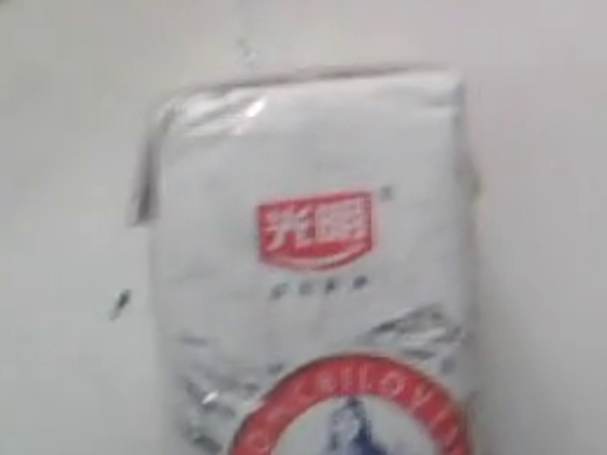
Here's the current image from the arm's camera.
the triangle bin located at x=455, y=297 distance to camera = not found
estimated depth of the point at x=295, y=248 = 16 cm
